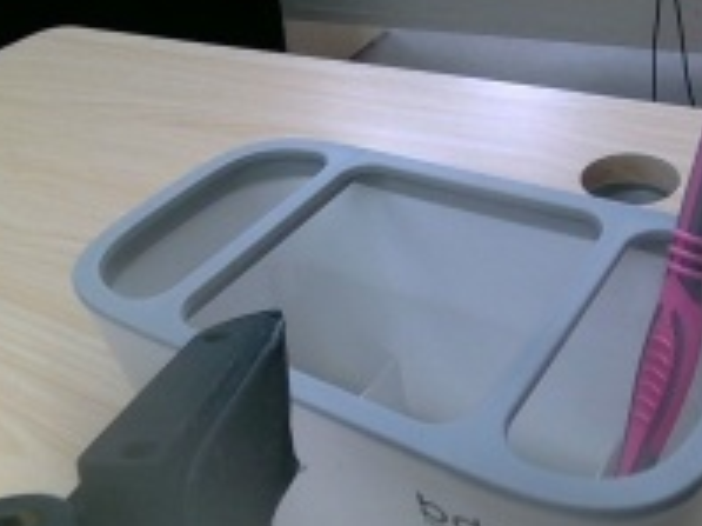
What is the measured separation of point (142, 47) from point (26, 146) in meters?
0.155

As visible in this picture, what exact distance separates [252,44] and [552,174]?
1189 millimetres

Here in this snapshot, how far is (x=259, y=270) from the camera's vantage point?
0.191m

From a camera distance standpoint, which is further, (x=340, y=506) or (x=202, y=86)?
(x=202, y=86)

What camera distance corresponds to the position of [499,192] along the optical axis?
185 mm

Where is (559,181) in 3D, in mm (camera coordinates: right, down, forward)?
(107, -42, 387)

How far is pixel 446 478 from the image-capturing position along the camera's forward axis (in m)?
0.123

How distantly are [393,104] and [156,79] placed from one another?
19.4cm

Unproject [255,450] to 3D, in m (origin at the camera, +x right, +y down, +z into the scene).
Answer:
(-0.010, 0.021, 0.087)

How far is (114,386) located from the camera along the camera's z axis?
327mm

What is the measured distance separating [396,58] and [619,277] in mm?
1919

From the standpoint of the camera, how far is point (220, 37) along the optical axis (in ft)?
4.731

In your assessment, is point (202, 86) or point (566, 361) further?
point (202, 86)

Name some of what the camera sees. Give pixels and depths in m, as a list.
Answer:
- toothbrush (700, 224): 0.152 m

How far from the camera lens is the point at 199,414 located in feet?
0.248

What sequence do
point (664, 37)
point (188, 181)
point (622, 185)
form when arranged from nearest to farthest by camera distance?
point (188, 181)
point (622, 185)
point (664, 37)

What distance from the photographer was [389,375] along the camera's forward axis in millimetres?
250

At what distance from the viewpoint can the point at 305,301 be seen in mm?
233
